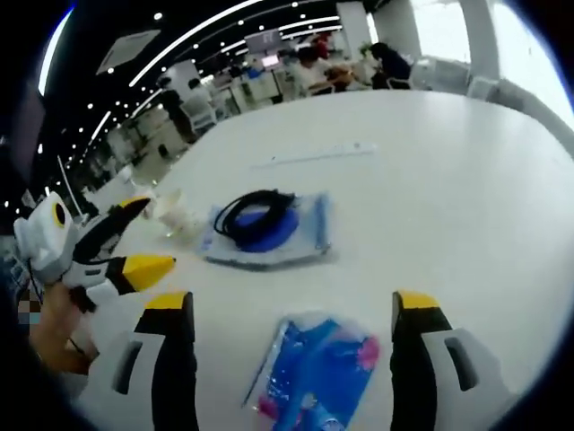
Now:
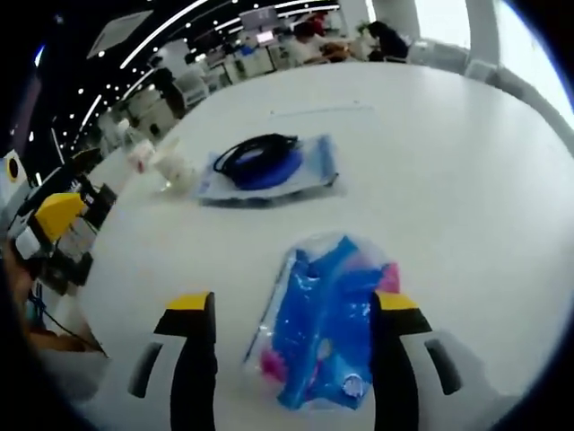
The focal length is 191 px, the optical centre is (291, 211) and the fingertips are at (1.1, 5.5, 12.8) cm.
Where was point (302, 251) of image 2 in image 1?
[294, 322]
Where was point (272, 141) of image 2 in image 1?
[270, 199]
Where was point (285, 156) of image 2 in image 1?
[283, 216]
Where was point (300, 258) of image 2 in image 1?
[292, 326]
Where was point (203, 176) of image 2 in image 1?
[205, 230]
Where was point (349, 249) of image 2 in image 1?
[334, 326]
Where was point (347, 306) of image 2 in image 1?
[333, 367]
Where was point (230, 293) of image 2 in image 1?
[228, 352]
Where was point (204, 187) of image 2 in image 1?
[206, 244]
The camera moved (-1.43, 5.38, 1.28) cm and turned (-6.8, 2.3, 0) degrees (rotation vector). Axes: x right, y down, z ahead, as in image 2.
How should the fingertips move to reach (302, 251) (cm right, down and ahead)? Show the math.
In image 1: (294, 322)
Lens distortion: too large to triangulate
Depth by eye: about 16.3 cm
Right of the camera = (x - centre x) * depth / focal length = (302 - 291) * 16.3 / 191 = 0.9 cm
Down from the camera = (y - centre y) * depth / focal length = (251 - 211) * 16.3 / 191 = 3.4 cm
Offset = (right, down, depth) - fingertips = (0.9, 3.4, 16.3) - (1.1, 5.5, 12.8) = (-0.2, -2.1, 3.5) cm
Would closing now pinch that exact spot? no
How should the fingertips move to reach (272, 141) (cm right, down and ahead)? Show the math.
In image 1: (270, 199)
Lens distortion: too large to triangulate
Depth by eye: about 28.2 cm
Right of the camera: about -2.9 cm
Down from the camera: about -11.0 cm
Offset = (right, down, depth) - fingertips = (-2.9, -11.0, 28.2) - (1.1, 5.5, 12.8) = (-4.0, -16.5, 15.4) cm
Would closing now pinch that exact spot? no
